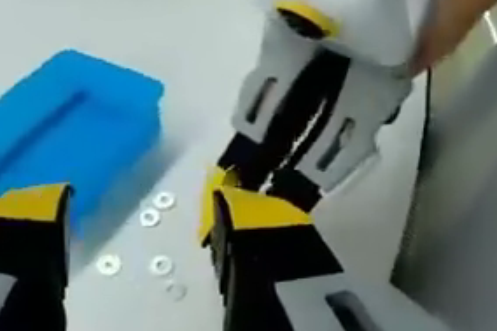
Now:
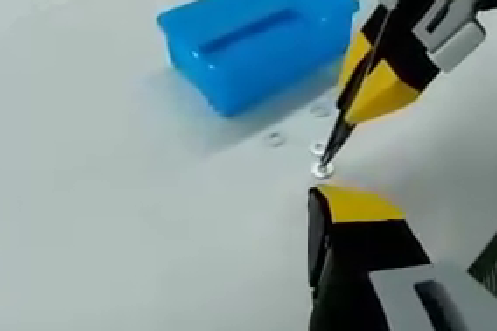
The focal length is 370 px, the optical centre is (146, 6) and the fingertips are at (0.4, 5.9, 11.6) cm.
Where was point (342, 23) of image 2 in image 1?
[146, 110]
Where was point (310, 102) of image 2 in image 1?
[134, 211]
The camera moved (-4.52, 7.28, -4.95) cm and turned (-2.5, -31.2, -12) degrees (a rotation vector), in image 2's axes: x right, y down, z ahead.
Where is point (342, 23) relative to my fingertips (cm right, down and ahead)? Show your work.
Match in image 1: (146, 110)
Lens distortion: significant, but it mostly cancels in the depth
Corrected for the turn = (146, 110) rotated by (2.5, 31.2, 12) degrees = (342, 127)
Disparity in y = 127 − 23 = 104 px
Pixels from centre = 127 − 6 = 121 px
Depth = (focal length × move down − pixels from centre × move ahead) / disparity = (370 × 7.28 − 121 × (-4.95)) / 104 = (2693.6 − (-598.95)) / 104 = 3292.55 / 104 = 31.7 cm
Right of the camera ≈ 18.7 cm
Down from the camera ≈ 1.6 cm
From the fingertips = (right, down, depth) − fingertips = (18.7, 1.6, 31.7) − (0.4, 5.9, 11.6) = (18.3, -4.3, 20.1) cm
If I closed now, would that point be between the fingertips? no
